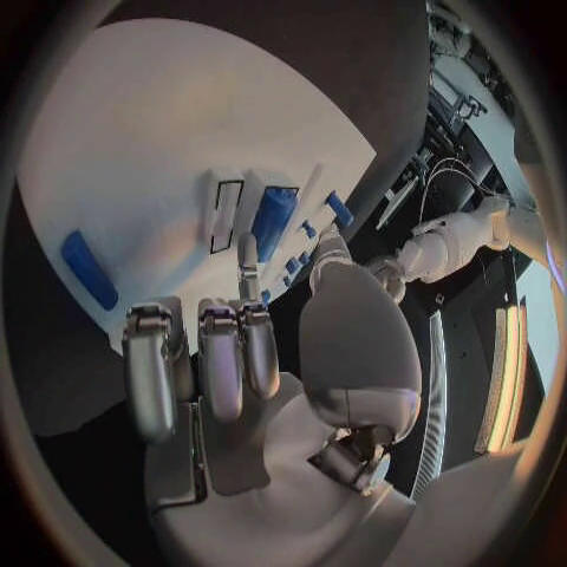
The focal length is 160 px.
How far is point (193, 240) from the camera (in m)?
0.12
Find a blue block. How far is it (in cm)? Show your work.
Pixel: (275, 221)
Edge pixels: (255, 217), (285, 228)
Size in the image = √((285 − 255)² + (228 − 217)²) = 32 px
Physical size ≈ 2.7 cm
Distance from the camera = focal length × physical size / size in the image = 160 × 2.7 / 32 = 13.5 cm
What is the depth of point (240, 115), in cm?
7.5
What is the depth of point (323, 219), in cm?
27.0
